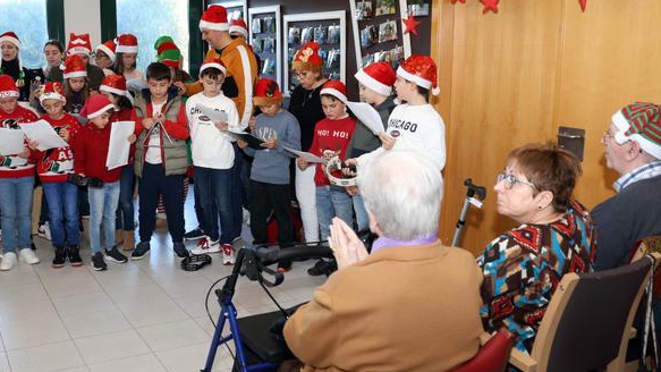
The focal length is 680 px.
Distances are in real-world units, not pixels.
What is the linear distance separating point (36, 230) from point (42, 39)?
116 inches

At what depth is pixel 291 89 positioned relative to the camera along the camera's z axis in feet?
22.1

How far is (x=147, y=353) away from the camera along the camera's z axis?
351 centimetres

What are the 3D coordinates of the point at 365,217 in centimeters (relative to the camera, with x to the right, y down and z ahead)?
(23, 21, 456)

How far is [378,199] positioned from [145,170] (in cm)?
345

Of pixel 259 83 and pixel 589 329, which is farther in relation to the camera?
pixel 259 83

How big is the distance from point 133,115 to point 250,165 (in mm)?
1155

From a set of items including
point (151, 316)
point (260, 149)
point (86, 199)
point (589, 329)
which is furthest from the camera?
point (86, 199)

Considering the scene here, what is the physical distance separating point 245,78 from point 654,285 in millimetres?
3554

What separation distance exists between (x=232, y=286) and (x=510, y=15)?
301 cm

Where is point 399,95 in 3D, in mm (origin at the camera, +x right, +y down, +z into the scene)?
(416, -550, 4164)

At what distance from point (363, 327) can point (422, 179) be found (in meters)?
0.41

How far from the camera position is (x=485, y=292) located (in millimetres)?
2177

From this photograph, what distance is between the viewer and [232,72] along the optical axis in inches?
208

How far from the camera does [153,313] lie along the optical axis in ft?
13.3

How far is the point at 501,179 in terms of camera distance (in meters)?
2.42

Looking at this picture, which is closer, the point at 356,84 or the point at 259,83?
the point at 259,83

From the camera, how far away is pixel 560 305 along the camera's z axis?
2.06m

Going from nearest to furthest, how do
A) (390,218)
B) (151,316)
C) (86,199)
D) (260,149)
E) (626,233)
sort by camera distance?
1. (390,218)
2. (626,233)
3. (151,316)
4. (260,149)
5. (86,199)

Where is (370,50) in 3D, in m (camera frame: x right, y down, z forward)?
(0.32, -1.12, 5.63)

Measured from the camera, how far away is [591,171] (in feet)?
14.0

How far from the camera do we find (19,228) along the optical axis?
16.0 feet

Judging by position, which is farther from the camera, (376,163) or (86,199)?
(86,199)
